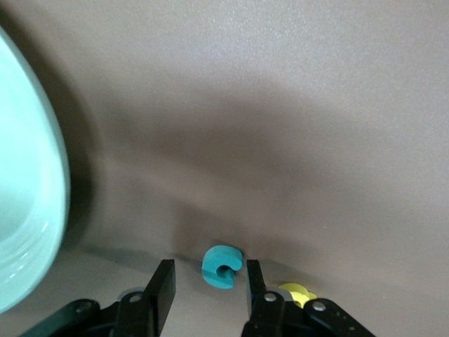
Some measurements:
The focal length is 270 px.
<question>What's the range from the camera to the green plate near column 27, row 210, in inches? Answer in a sentence.</question>
<answer>Along the camera's viewing axis, the green plate near column 27, row 210 is 5.8 inches out.</answer>
<question>wrist cam: the green plate near column 27, row 210 above or below the jaws' center line, how far
(in inches) Answer in a sentence.</question>
<answer>To bring the jaws onto the green plate near column 27, row 210 vertically in the wrist view, the gripper should travel 1.7 inches up.</answer>
<question>left or right to line up w/ the green plate near column 27, row 210? Answer in a sentence.</question>
<answer>In this image, the green plate near column 27, row 210 sits on the gripper's left.</answer>
